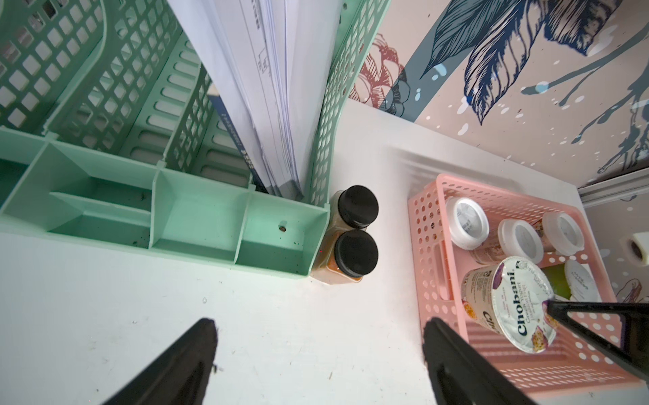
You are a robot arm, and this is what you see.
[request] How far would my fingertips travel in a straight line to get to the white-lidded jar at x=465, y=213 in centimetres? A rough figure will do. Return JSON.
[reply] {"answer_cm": 32}
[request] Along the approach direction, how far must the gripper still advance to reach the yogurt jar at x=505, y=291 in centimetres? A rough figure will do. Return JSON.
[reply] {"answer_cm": 12}
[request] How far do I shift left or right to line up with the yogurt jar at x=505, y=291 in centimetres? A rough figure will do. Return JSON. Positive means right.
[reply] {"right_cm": 20}
